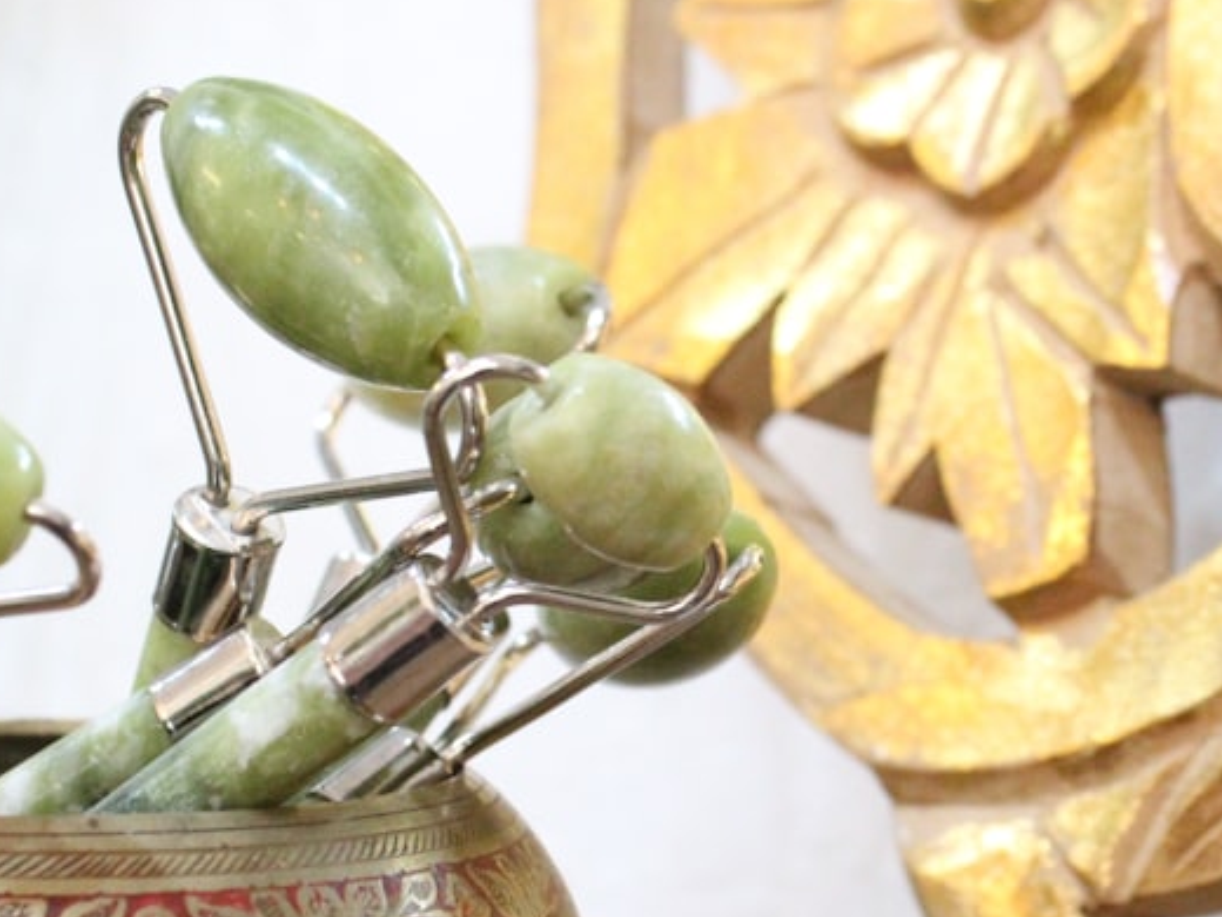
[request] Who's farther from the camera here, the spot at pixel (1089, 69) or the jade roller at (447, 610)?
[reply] Probably the spot at pixel (1089, 69).
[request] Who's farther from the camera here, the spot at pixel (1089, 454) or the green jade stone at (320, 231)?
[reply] Probably the spot at pixel (1089, 454).
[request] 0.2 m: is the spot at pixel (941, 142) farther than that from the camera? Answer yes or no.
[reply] Yes.
